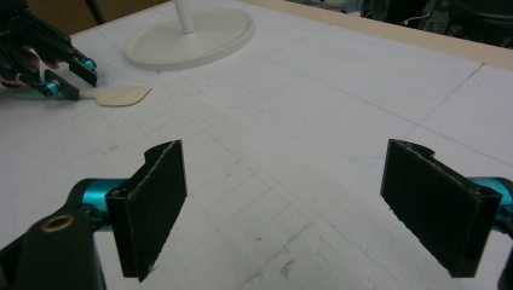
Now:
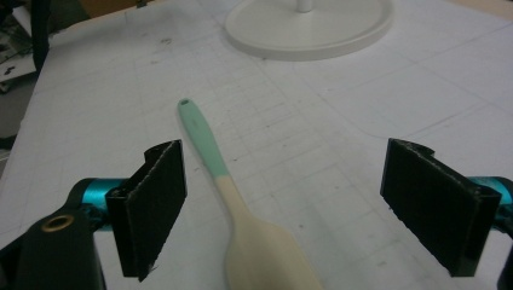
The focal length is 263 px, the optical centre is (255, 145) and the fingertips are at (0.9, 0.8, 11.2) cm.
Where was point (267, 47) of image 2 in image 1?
[160, 62]
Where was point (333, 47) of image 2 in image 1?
[208, 55]
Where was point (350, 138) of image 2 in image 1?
[216, 112]
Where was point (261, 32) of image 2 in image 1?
[155, 52]
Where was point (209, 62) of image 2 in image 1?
[114, 80]
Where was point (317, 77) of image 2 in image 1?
[197, 78]
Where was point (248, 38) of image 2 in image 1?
[144, 57]
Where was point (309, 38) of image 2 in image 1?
[192, 51]
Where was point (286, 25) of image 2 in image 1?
[175, 44]
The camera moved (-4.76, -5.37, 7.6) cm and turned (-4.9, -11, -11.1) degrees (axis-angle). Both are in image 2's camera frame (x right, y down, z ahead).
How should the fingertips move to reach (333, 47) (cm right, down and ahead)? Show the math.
In image 1: (208, 55)
Lens distortion: small
Corrected for the turn = (208, 55) rotated by (4.9, 11, 11.1) degrees = (279, 27)
Disparity in x = 279 - 333 = -54 px
Pixels from centre = 279 - 255 = 24 px
Depth = (focal length * move right - pixels from centre * move ahead) / disparity = (263 * (-4.76) - 24 * 7.6) / (-54) = (-1251.88 - 182.4) / (-54) = -1434.28 / (-54) = 26.6 cm
Right of the camera = (x - centre x) * depth / focal length = (333 - 255) * 26.6 / 263 = 7.9 cm
Down from the camera = (y - centre y) * depth / focal length = (47 - 145) * 26.6 / 263 = -9.9 cm
From the fingertips = (right, down, depth) - fingertips = (7.9, -9.9, 26.6) - (0.9, 0.8, 11.2) = (7.0, -10.7, 15.4) cm
Would closing now pinch that exact spot? no
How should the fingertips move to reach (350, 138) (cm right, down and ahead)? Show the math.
In image 1: (216, 112)
Lens distortion: small
Corrected for the turn = (216, 112) rotated by (4.9, 11, 11.1) degrees = (276, 87)
Disparity in x = 276 - 350 = -74 px
Pixels from centre = 276 - 255 = 21 px
Depth = (focal length * move right - pixels from centre * move ahead) / disparity = (263 * (-4.76) - 21 * 7.6) / (-74) = (-1251.88 - 159.6) / (-74) = -1411.48 / (-74) = 19.1 cm
Right of the camera = (x - centre x) * depth / focal length = (350 - 255) * 19.1 / 263 = 6.9 cm
Down from the camera = (y - centre y) * depth / focal length = (138 - 145) * 19.1 / 263 = -0.5 cm
From the fingertips = (right, down, depth) - fingertips = (6.9, -0.5, 19.1) - (0.9, 0.8, 11.2) = (6.0, -1.3, 7.9) cm
Would closing now pinch that exact spot? no
